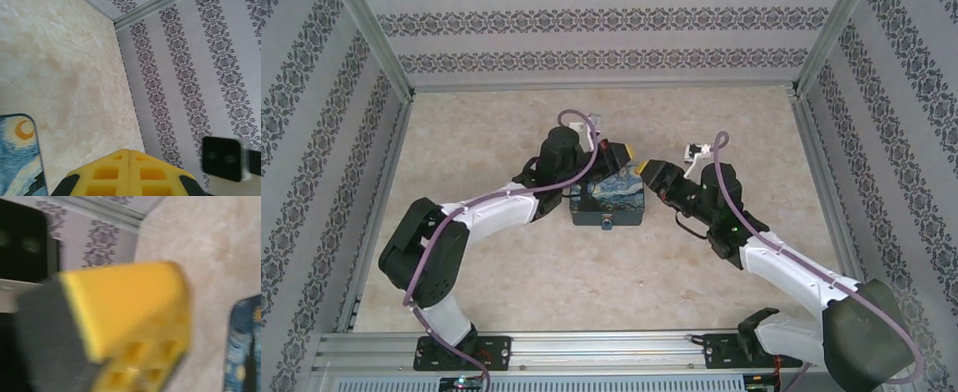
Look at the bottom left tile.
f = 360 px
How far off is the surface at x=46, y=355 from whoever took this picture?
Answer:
Roughly 12.9 cm.
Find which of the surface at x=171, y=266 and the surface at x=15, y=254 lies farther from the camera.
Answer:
The surface at x=15, y=254.
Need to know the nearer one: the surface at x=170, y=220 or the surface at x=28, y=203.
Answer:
The surface at x=170, y=220.
